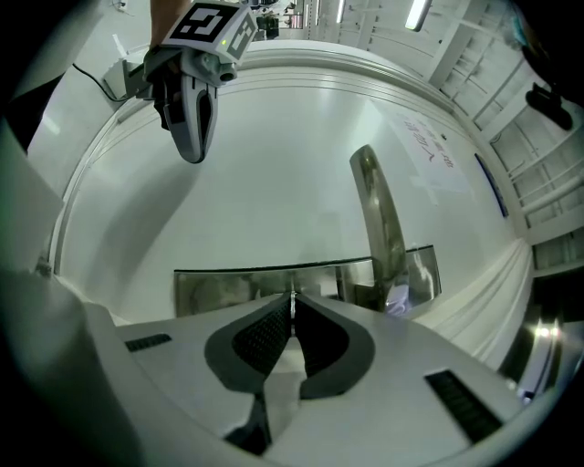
Prompt: Let me check the distance from the polished steel lock plate at pixel (417, 271) to point (205, 163).
Response: Close to 33.0 cm.

Prompt: Let me check the distance from point (272, 323) to point (272, 133).
Response: Close to 25.1 cm.

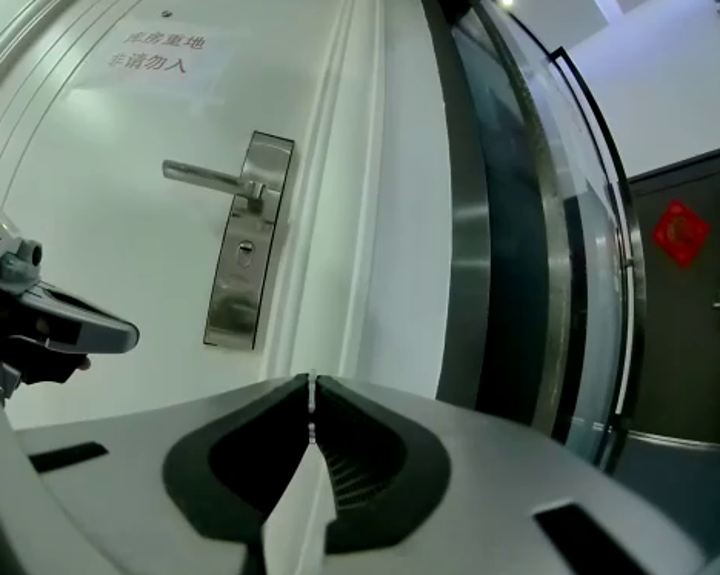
Prompt: Let me check the distance from point (434, 334) to the door lock at pixel (245, 239).
Response: Close to 35.0 cm.

Prompt: Let me check the distance from point (357, 352) to point (371, 299).
Response: Close to 8.9 cm.

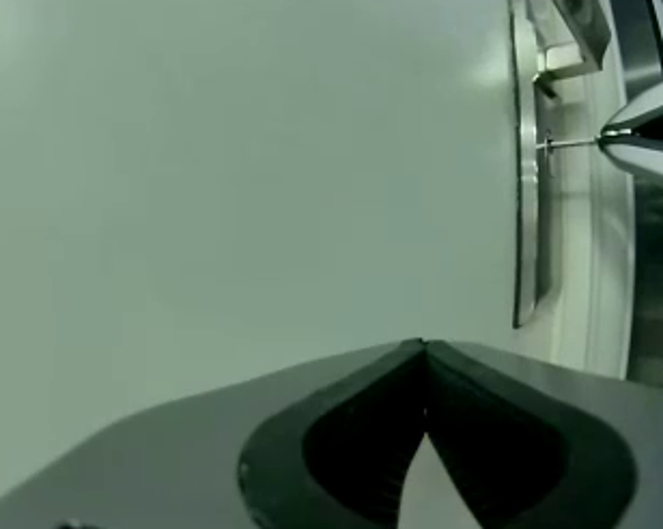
Prompt: Let me check the distance from the thin key at pixel (562, 145) to point (519, 192).
Response: Close to 7.4 cm.

Prompt: Let me check the distance from point (160, 136) to point (145, 26).
Response: Close to 3.2 cm.

